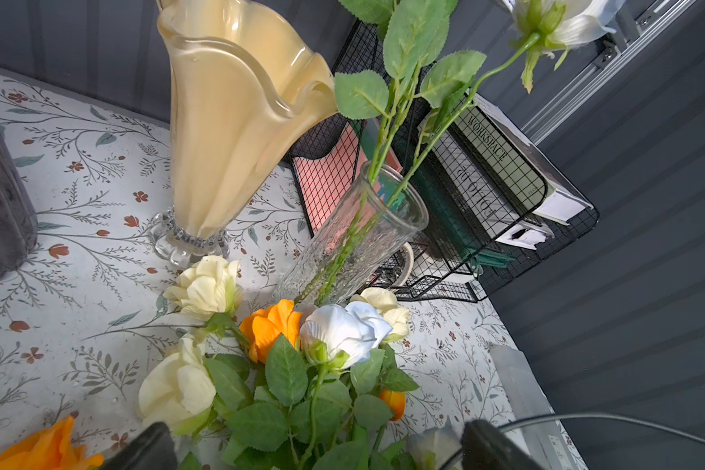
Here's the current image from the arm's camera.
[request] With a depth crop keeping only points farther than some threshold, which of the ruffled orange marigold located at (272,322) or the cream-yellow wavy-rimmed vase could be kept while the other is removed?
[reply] the ruffled orange marigold
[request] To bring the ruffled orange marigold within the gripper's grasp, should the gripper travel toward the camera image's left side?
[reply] yes
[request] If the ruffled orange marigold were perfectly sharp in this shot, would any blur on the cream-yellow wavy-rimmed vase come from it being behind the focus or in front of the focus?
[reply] in front of the focus
